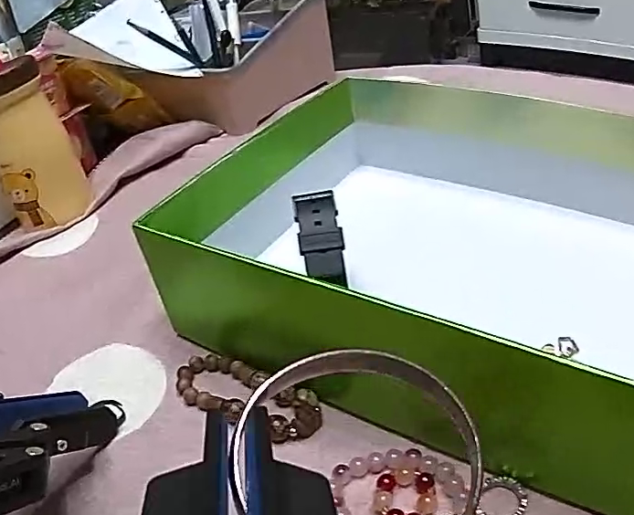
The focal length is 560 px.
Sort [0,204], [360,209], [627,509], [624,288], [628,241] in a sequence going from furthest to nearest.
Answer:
[0,204] > [360,209] > [628,241] > [624,288] > [627,509]

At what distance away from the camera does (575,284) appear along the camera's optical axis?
0.945 ft

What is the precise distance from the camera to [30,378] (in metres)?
0.29

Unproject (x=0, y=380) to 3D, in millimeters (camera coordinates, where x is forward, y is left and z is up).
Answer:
(289, 186, -72)

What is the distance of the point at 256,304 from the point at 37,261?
0.24 metres

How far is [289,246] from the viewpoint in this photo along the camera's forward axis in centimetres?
35.4

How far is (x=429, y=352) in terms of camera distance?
0.622 feet

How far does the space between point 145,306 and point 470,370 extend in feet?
0.70

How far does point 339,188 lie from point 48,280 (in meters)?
0.22

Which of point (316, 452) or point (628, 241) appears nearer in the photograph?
point (316, 452)

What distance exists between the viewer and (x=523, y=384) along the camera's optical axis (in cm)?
17.1

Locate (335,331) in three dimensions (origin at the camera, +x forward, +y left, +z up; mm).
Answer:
(215, -7, -28)

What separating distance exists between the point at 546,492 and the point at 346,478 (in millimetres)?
82

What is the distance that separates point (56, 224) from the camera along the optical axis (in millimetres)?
426

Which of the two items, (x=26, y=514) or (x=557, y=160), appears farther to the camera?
(x=557, y=160)

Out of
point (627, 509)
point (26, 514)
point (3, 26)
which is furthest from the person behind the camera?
point (3, 26)

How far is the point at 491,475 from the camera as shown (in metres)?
0.21

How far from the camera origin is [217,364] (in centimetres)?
27.6

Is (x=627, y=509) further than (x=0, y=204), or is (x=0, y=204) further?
(x=0, y=204)

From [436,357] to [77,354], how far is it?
0.696 ft

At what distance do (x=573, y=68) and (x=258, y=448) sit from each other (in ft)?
6.34

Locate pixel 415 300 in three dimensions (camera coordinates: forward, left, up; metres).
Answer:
(0.297, -0.053, -0.023)

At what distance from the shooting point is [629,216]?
1.039 ft
